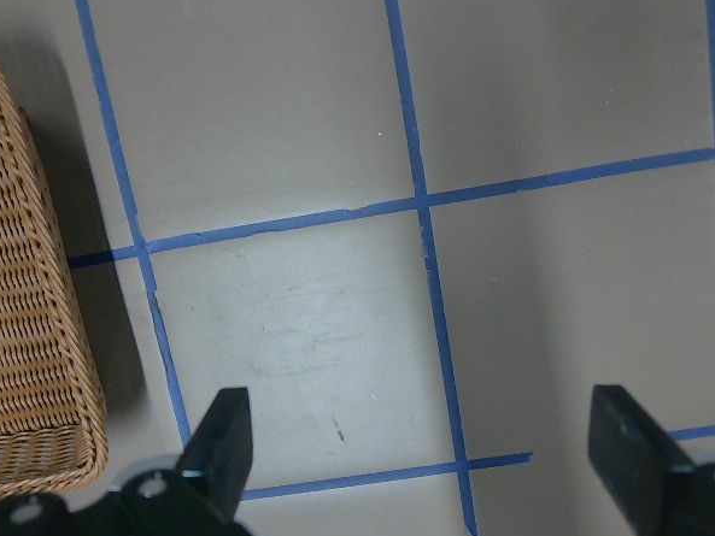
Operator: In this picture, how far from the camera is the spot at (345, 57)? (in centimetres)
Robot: 43.5 centimetres
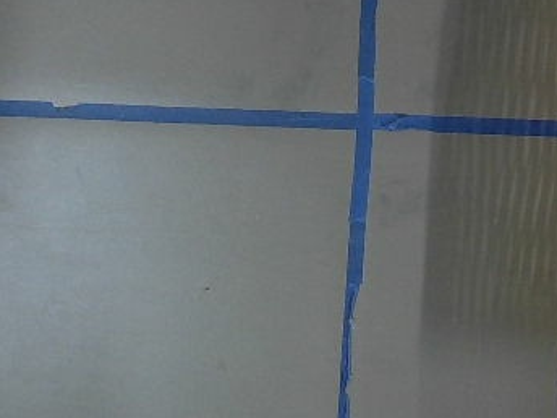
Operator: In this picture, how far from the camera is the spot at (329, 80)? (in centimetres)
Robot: 44.3 centimetres
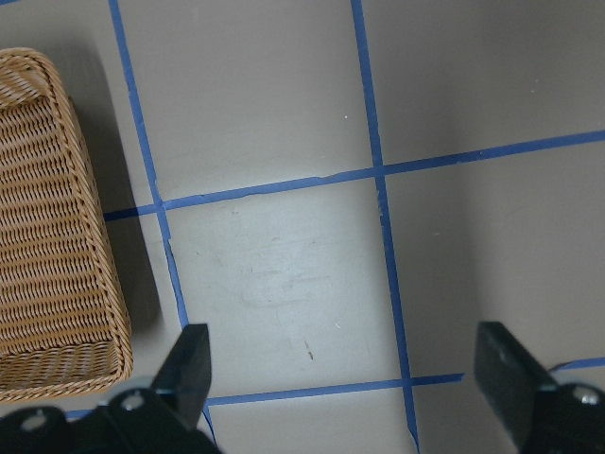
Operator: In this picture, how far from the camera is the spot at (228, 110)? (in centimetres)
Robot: 44.9 centimetres
